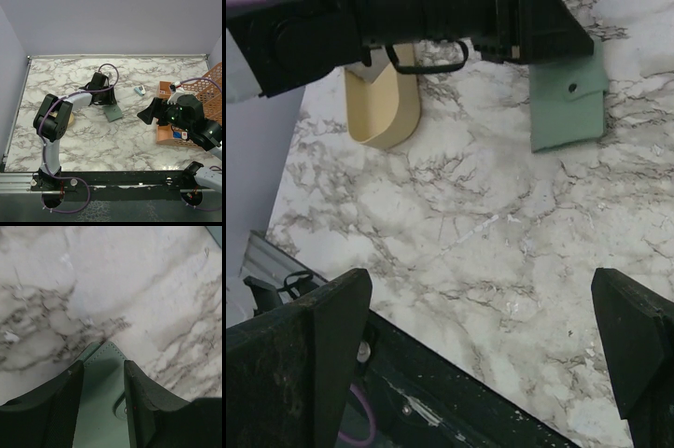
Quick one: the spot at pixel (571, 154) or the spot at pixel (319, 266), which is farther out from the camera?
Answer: The spot at pixel (319, 266)
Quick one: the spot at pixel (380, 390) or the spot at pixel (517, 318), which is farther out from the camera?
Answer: The spot at pixel (380, 390)
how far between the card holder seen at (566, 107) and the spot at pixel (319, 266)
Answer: Approx. 442 millimeters
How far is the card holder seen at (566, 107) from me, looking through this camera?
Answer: Approx. 387 millimeters
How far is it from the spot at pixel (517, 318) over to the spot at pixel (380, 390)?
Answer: Approx. 222 millimeters
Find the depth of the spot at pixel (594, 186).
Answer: Approx. 372 millimeters
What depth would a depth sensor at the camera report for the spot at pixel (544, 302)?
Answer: Approx. 392 millimeters
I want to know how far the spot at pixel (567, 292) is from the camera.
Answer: Approx. 377 millimeters
